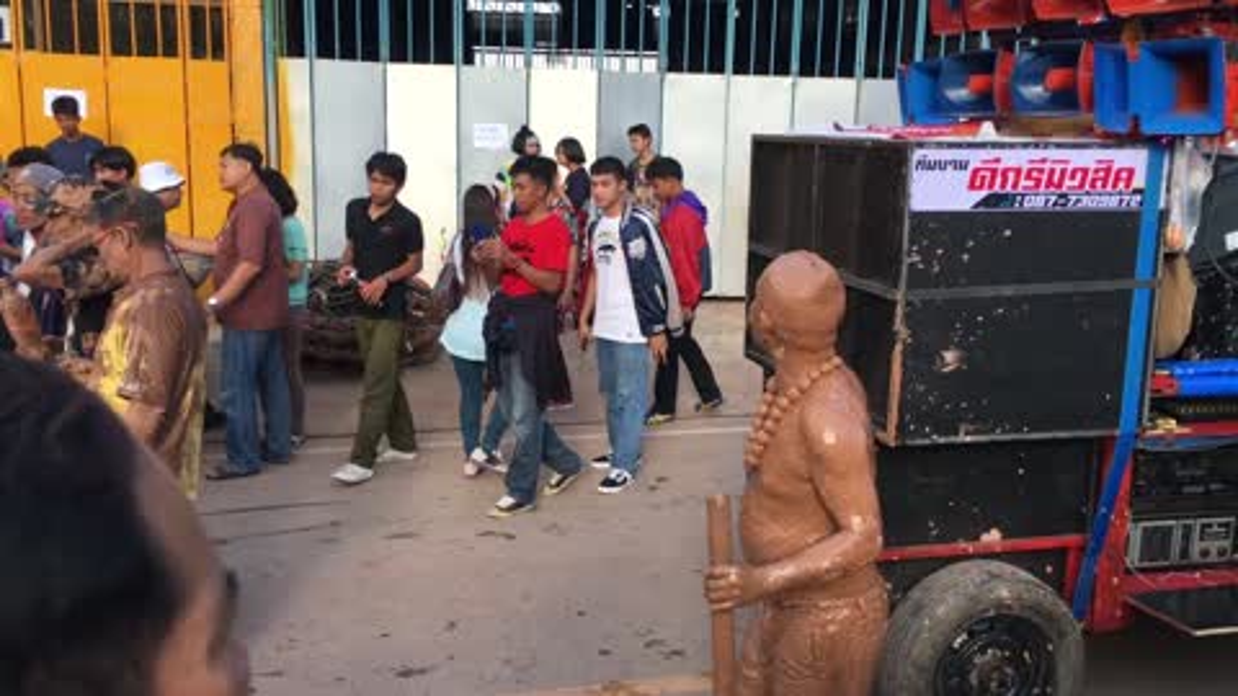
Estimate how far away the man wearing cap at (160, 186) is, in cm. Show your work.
Endpoints: (140, 166), (181, 203)
Real size ~ 28.3 cm
Size in the image = sqrt((181 - 140)**2 + (203 - 166)**2) = 55 px
Focal length ~ 1250 px
Depth = focal length * real size / size in the image = 1250 * 28.3 / 55 = 643.2 cm
